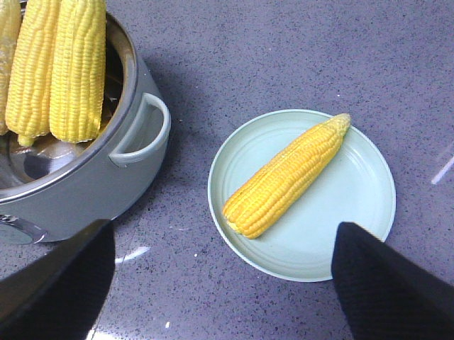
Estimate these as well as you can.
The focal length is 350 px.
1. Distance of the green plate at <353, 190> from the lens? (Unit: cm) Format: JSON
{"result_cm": 39.0}
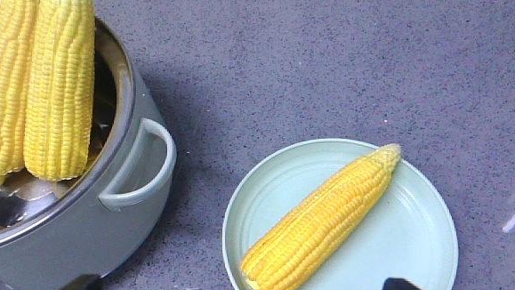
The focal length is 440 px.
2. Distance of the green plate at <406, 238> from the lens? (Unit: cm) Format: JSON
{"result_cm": 38.9}
